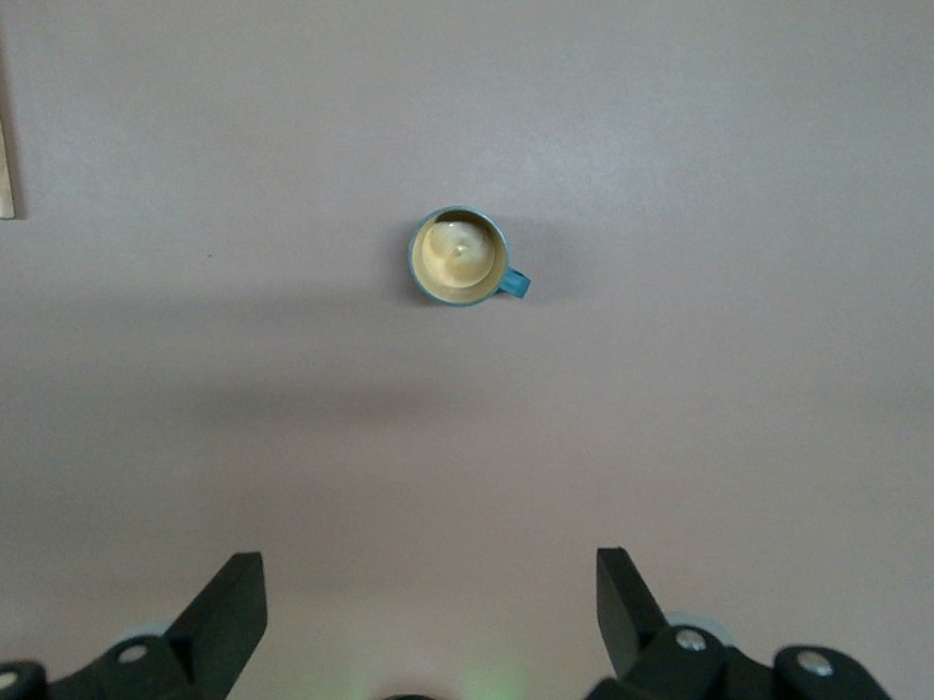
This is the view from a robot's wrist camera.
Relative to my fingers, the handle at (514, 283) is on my right.
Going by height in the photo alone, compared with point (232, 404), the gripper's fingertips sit lower.
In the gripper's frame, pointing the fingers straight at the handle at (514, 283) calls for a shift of 5.7 cm to the right and 8.1 cm up.
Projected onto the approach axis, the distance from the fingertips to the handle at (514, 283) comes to 39.5 cm.
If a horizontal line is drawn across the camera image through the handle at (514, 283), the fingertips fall below it.
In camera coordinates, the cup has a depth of 55.9 cm.
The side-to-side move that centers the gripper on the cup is 0.3 cm to the right.
